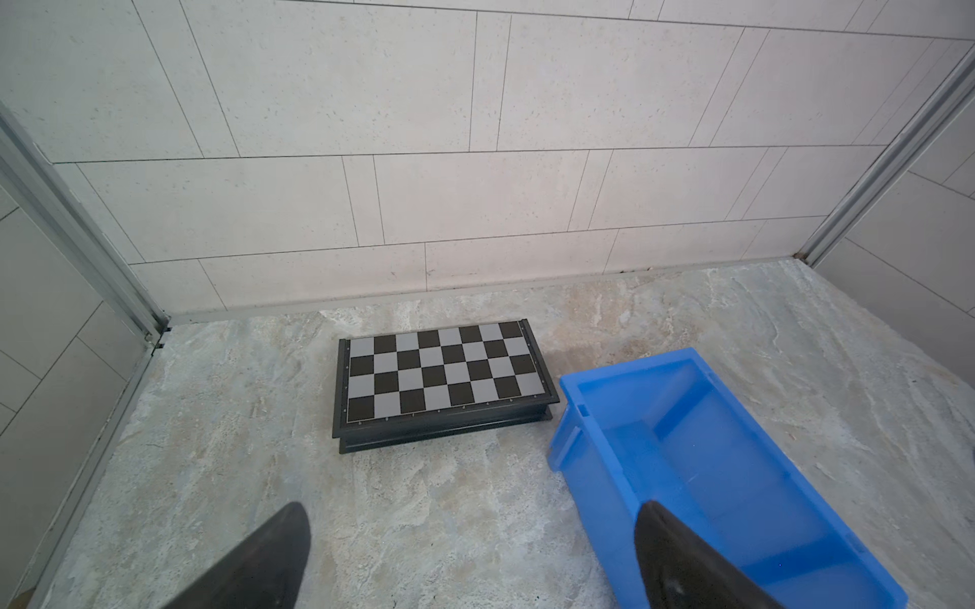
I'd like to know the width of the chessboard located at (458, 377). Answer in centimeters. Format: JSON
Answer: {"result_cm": 11.9}
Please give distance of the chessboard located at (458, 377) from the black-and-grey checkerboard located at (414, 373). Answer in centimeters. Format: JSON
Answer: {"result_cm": 5.1}
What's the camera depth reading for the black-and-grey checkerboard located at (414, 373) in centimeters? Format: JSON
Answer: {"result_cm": 39.5}
